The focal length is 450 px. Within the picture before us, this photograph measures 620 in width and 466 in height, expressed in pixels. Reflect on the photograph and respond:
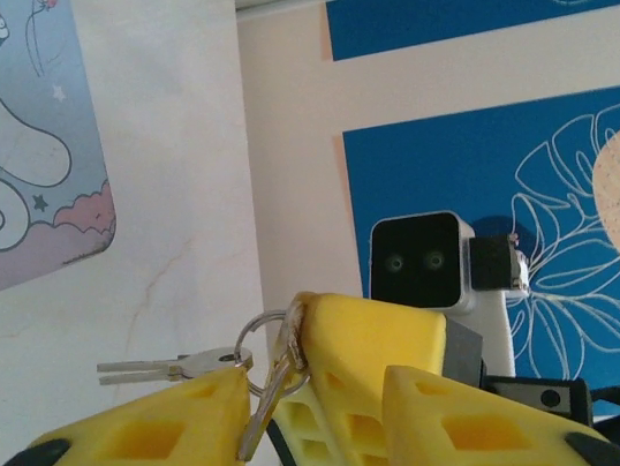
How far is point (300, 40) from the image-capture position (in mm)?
687

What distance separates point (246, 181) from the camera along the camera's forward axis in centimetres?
59.2

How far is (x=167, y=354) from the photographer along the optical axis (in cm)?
34.8

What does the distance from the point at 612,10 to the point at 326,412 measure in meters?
0.731

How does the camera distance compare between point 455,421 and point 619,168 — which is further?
point 619,168

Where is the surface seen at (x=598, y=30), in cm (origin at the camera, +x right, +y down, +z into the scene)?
(39.6, -27.7, 60.8)

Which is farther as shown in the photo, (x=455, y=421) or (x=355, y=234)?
(x=355, y=234)

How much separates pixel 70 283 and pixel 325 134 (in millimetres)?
474

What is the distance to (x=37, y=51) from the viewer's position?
0.147 meters

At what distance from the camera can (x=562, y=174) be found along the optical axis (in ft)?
1.970

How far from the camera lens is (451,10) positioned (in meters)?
0.648

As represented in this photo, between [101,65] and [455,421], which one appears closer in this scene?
[455,421]

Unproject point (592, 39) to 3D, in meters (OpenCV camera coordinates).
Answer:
(0.388, -0.265, 0.608)

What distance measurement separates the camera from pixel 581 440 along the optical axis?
0.207 feet

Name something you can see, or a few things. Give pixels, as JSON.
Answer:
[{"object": "key", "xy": [198, 363]}]

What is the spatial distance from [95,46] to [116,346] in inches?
7.90

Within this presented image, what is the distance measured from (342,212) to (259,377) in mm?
252

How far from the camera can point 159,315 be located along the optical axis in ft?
1.125
